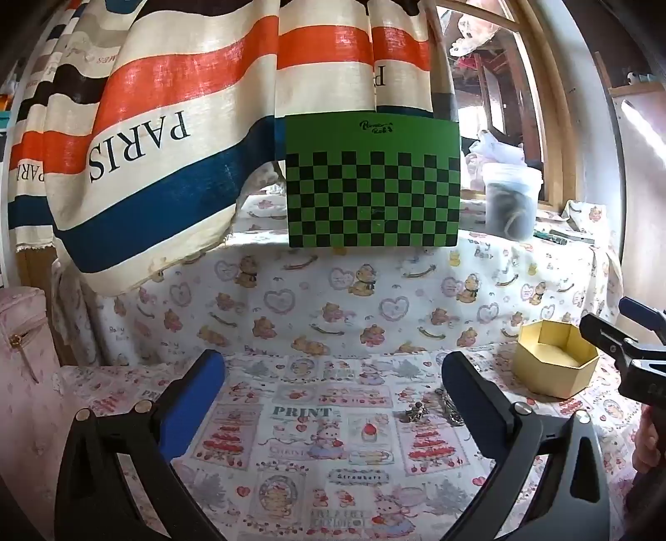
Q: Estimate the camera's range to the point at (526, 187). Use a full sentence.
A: The point at (526, 187) is at a depth of 24.9 cm.
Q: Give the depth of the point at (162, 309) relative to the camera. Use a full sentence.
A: By my estimate, the point at (162, 309) is 28.8 cm from the camera.
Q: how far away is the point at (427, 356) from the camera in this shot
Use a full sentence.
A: The z-distance from the camera to the point at (427, 356) is 29.2 cm.
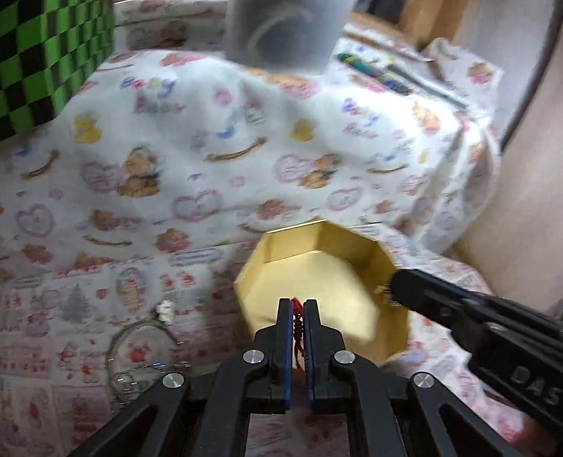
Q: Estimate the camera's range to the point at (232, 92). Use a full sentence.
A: The point at (232, 92) is at a depth of 12.5 cm.
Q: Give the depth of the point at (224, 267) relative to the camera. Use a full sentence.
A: By my estimate, the point at (224, 267) is 20.6 cm from the camera.
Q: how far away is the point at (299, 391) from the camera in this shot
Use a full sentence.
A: The z-distance from the camera to the point at (299, 391) is 14.9 cm.
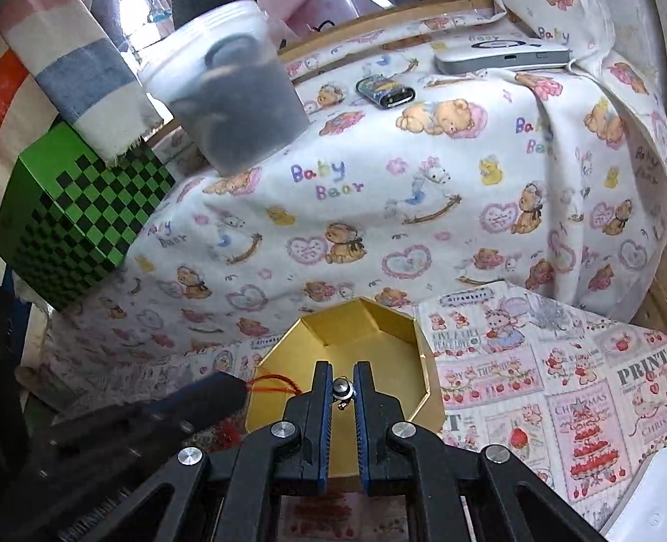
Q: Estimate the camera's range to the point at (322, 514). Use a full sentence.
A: The point at (322, 514) is at a depth of 14.3 cm.
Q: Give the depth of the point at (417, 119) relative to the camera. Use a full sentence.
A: By my estimate, the point at (417, 119) is 14.1 cm from the camera.
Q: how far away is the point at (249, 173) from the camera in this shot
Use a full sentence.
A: The z-distance from the camera to the point at (249, 173) is 17.6 cm.
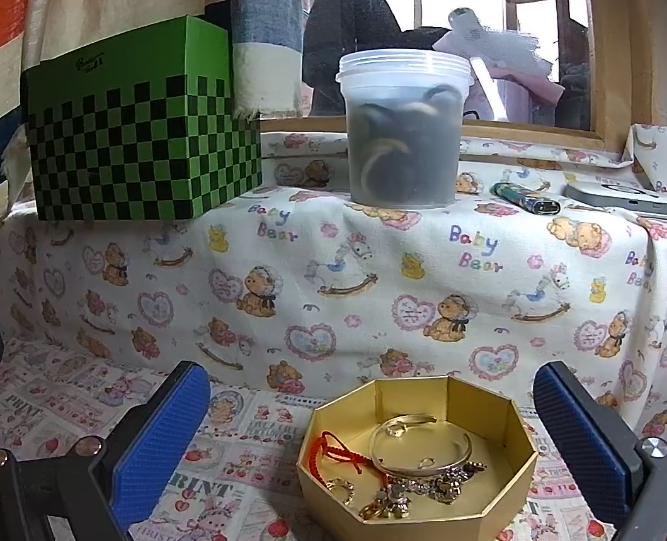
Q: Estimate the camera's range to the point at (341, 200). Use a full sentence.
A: The point at (341, 200) is at a depth of 26.3 cm.
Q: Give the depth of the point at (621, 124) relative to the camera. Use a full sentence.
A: By my estimate, the point at (621, 124) is 30.9 cm from the camera.
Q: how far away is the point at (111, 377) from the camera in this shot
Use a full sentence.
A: The z-distance from the camera to the point at (111, 377) is 29.3 cm.
